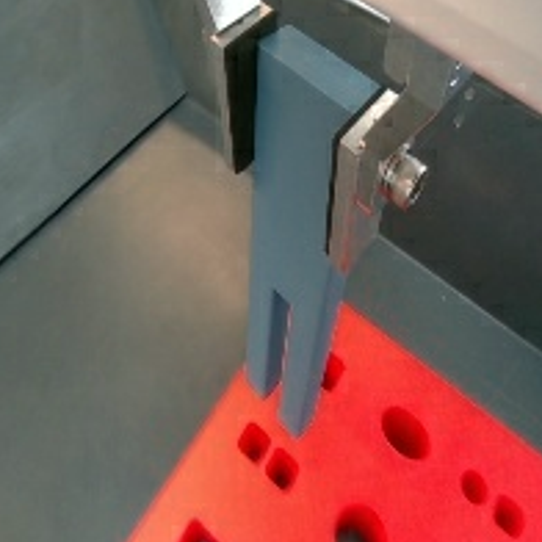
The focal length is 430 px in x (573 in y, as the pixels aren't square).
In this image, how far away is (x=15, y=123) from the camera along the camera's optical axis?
44.8cm

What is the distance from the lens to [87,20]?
491 millimetres

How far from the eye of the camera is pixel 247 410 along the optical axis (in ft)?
1.04

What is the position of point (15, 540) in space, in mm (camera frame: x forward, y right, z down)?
(318, -191, 151)

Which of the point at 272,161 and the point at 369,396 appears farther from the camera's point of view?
the point at 369,396

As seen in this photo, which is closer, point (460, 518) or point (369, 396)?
point (460, 518)

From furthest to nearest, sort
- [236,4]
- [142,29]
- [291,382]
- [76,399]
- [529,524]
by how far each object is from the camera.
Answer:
[142,29], [76,399], [529,524], [291,382], [236,4]

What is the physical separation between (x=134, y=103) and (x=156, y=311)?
216mm

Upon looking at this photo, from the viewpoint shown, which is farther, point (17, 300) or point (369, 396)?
point (17, 300)

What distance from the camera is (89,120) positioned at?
19.31 inches

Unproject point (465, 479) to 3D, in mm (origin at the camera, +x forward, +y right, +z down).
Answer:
(306, 141, 113)

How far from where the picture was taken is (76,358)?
38.8cm

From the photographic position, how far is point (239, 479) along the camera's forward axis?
0.29 meters

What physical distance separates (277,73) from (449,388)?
265 millimetres

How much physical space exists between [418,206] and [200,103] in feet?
0.95

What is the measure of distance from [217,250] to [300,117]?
323 millimetres

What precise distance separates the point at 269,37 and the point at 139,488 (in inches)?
11.49

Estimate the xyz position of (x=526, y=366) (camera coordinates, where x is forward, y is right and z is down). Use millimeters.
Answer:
(398, 239, 67)

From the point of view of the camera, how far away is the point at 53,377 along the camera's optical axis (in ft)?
1.24

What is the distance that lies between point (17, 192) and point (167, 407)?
240mm

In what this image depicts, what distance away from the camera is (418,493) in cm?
29.4

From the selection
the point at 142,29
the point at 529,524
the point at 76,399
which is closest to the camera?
the point at 529,524

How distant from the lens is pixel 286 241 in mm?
162
